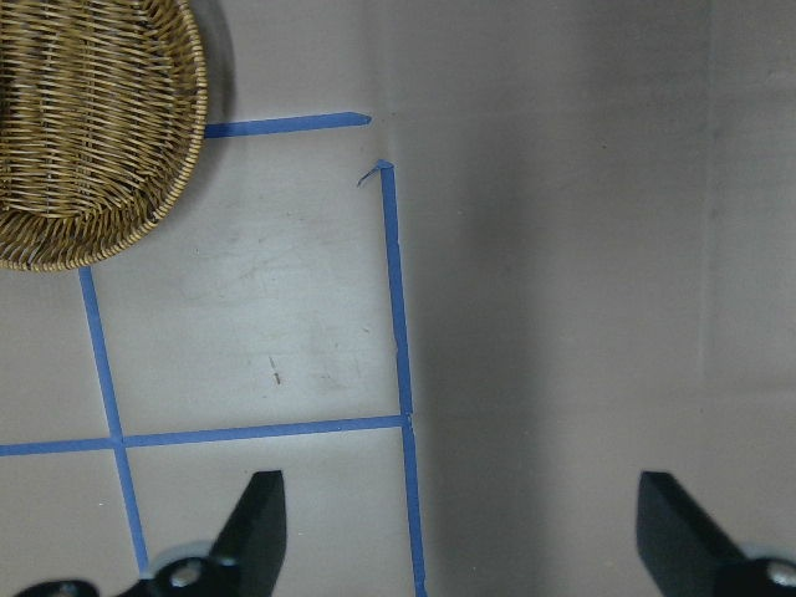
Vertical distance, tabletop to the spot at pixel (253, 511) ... 34 cm
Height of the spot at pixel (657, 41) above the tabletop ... 0 cm
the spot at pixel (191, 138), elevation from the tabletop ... 4 cm
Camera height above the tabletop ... 44 cm
